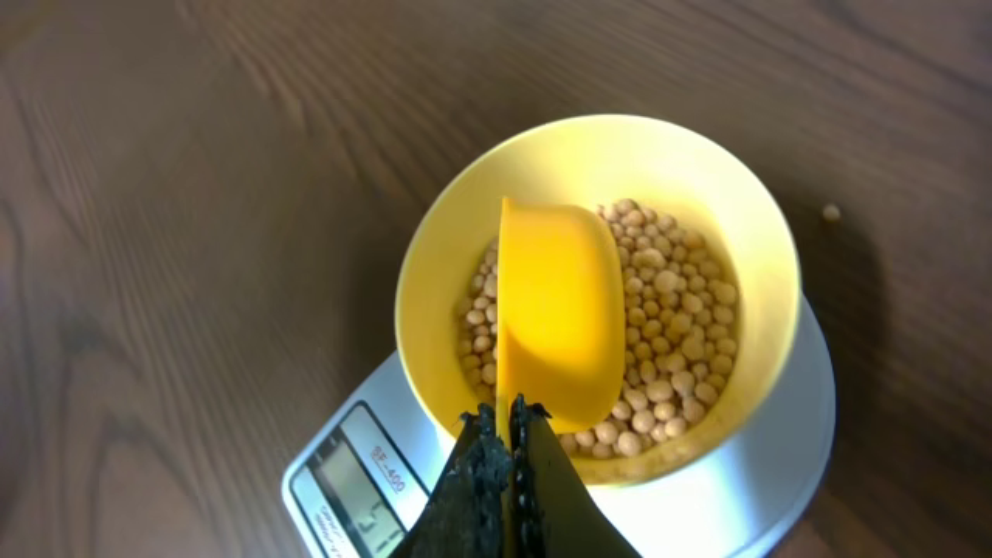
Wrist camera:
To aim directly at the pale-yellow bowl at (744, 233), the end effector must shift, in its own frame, up.
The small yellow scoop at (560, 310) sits 36 mm from the gripper's fingertips.
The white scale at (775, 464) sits 109 mm from the gripper's fingertips.
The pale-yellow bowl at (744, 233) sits 105 mm from the gripper's fingertips.
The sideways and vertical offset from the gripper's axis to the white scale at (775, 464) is 88 mm right and 46 mm down.
